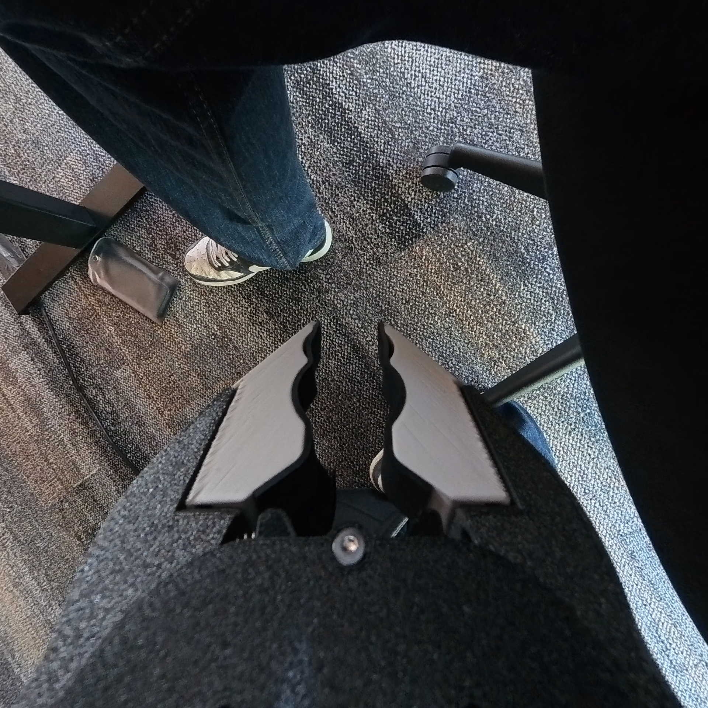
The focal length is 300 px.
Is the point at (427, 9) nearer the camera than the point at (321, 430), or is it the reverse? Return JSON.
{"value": "point at (427, 9)"}
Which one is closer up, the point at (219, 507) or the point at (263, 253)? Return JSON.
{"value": "point at (219, 507)"}
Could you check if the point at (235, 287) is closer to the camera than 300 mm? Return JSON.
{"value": false}
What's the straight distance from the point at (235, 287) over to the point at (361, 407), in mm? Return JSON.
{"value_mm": 363}
